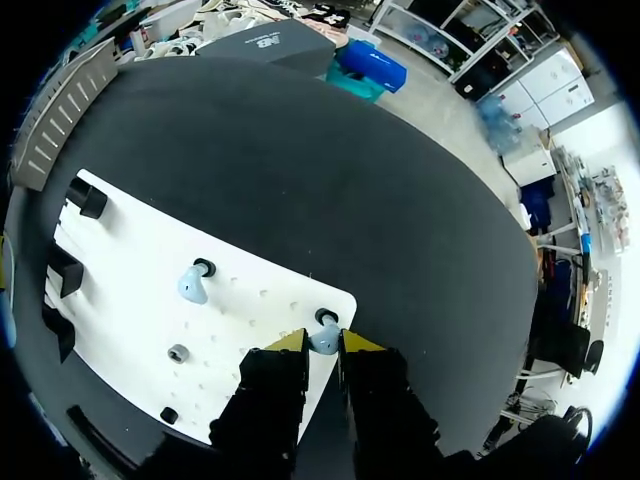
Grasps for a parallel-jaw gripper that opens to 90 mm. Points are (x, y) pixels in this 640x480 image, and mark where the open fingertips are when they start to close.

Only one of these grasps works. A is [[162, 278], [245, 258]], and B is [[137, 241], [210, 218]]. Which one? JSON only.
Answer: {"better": "A", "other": "misses"}

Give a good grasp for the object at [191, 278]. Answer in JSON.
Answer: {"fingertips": [[199, 229], [210, 331]]}

